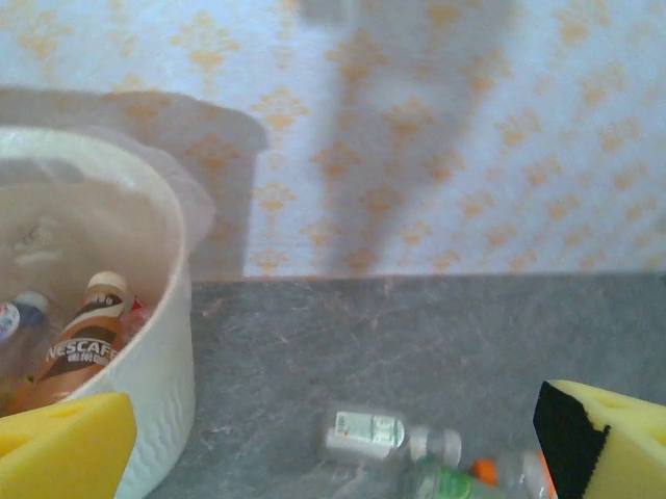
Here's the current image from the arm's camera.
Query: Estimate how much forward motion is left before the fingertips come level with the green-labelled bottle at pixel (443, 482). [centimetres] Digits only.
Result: 21.2
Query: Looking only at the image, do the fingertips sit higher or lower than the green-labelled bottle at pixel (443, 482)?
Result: higher
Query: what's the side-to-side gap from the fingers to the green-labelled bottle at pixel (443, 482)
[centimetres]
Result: right 11.8
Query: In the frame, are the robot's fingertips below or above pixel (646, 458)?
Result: above
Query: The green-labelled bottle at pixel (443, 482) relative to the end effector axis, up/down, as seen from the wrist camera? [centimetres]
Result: down 33.6
